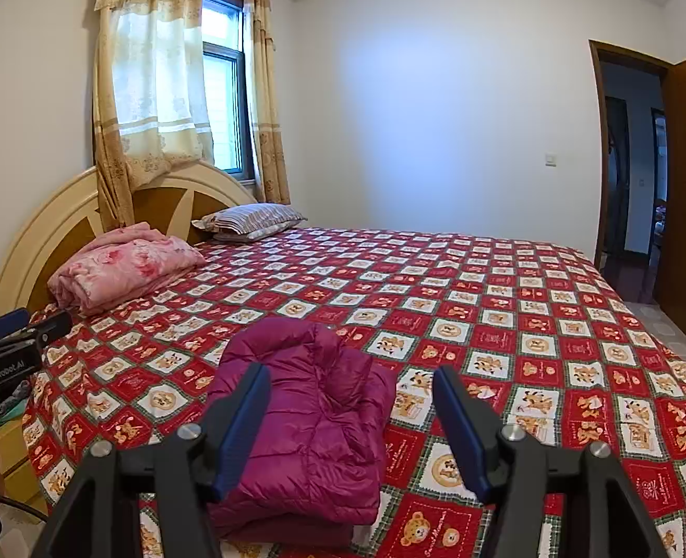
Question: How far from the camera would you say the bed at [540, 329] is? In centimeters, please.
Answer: approx. 56.6 cm

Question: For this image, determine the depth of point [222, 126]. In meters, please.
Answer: approx. 1.845 m

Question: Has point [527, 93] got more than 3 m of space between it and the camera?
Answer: nope

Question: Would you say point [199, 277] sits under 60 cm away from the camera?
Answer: nope

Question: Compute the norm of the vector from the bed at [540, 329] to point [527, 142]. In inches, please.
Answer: approx. 68.9 in

